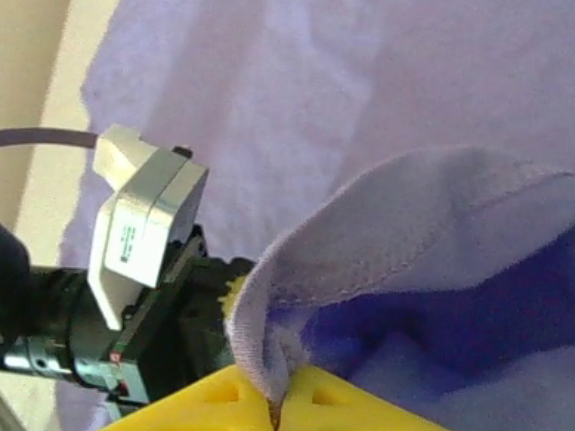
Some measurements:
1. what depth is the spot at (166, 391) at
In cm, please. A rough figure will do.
25 cm
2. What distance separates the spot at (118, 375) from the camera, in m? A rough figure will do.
0.24 m
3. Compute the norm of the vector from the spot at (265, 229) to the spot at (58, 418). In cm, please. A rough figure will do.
33 cm
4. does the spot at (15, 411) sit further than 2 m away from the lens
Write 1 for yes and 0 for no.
0
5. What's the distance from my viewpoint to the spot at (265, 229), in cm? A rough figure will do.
37 cm
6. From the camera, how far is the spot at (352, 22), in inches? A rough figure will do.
14 in
